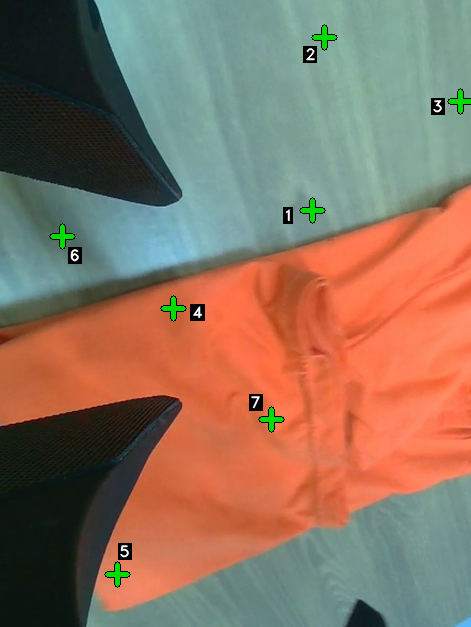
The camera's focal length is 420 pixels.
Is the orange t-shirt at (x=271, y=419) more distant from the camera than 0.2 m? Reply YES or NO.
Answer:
YES
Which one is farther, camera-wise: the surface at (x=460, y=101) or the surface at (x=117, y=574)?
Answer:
the surface at (x=117, y=574)
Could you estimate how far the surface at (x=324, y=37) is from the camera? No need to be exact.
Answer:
roughly 0.20 m
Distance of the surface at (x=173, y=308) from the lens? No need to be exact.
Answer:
roughly 0.21 m
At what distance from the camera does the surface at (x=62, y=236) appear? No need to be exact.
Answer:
roughly 0.20 m
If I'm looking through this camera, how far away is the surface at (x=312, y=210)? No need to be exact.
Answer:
roughly 0.23 m
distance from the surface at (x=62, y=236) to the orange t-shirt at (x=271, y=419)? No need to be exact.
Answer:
roughly 0.16 m
